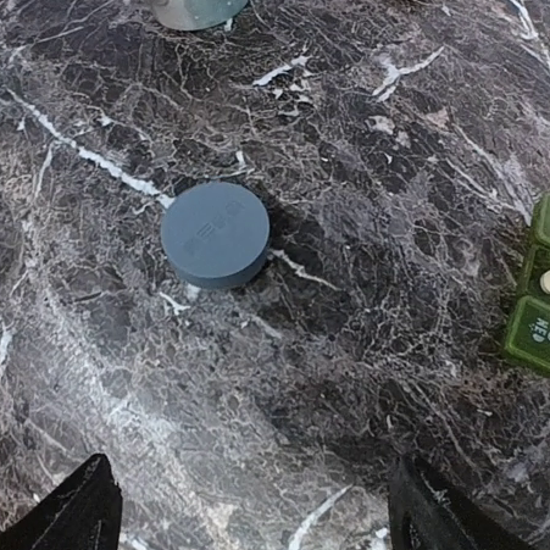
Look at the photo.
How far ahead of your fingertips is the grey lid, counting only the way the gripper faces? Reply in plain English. 12.1 cm from the fingertips.
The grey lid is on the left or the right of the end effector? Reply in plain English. Left, as far as I can tell.
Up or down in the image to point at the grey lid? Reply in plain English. The gripper should go up.
